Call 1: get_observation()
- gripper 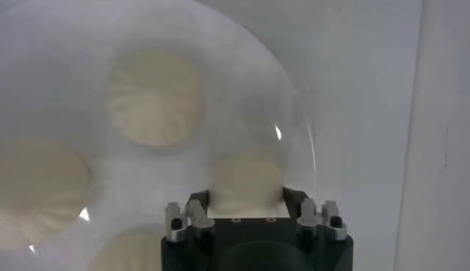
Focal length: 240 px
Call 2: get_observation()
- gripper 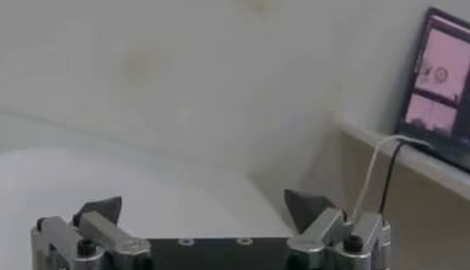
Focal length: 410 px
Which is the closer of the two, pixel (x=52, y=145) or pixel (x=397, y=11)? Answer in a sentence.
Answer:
I'd say pixel (x=52, y=145).
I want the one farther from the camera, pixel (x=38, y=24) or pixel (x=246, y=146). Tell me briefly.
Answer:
Looks like pixel (x=246, y=146).
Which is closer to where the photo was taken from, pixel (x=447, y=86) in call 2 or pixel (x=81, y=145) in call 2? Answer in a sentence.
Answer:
Pixel (x=81, y=145) in call 2 sits closer.
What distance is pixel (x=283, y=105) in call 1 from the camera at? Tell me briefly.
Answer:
About 23.6cm from the camera.
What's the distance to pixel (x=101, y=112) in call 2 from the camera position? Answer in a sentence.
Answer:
It's about 67.5cm away.
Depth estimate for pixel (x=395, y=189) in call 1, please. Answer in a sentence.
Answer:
Pixel (x=395, y=189) in call 1 sits about 31.3cm away.
